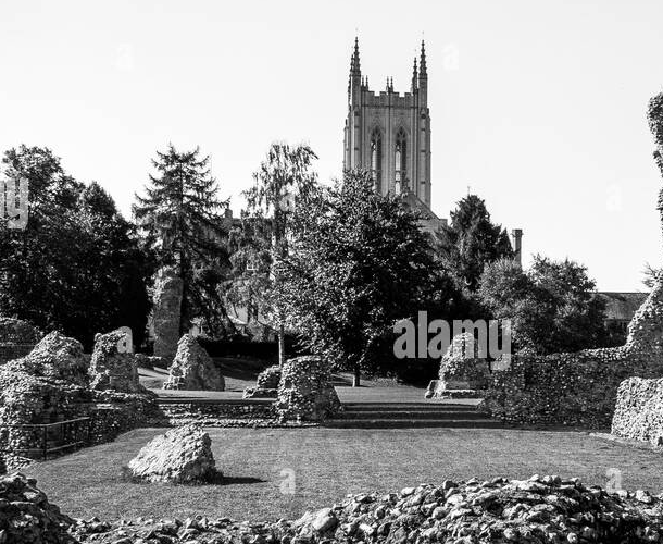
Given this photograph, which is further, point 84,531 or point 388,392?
point 388,392

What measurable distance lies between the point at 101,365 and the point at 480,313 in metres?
23.7

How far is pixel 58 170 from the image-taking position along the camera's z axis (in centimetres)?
6326

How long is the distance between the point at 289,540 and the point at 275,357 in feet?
158

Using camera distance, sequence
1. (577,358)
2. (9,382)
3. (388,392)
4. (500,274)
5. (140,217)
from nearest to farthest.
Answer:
1. (9,382)
2. (577,358)
3. (388,392)
4. (500,274)
5. (140,217)

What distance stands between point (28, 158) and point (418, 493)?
5879 centimetres

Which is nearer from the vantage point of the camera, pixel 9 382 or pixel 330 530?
pixel 330 530

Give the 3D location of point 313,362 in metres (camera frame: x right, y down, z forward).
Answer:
(-0.52, 2.72, 26.64)

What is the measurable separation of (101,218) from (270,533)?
5135 centimetres

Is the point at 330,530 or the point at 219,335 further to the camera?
the point at 219,335

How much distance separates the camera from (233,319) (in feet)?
194

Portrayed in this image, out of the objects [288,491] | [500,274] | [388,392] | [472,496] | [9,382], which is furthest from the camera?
[500,274]

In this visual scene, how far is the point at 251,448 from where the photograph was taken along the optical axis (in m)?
20.0

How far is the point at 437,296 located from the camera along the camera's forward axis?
141 ft

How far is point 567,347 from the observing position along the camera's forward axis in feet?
158

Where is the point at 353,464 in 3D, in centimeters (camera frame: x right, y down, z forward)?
(43, 377, 1730)

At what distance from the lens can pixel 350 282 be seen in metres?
40.9

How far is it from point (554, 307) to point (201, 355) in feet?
66.9

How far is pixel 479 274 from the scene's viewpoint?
6192 centimetres

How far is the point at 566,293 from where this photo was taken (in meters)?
50.5

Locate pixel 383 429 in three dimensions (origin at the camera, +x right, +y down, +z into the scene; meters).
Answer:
(1.45, 4.43, 24.85)

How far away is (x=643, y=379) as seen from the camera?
960 inches

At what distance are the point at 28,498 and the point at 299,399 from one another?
18.5 m
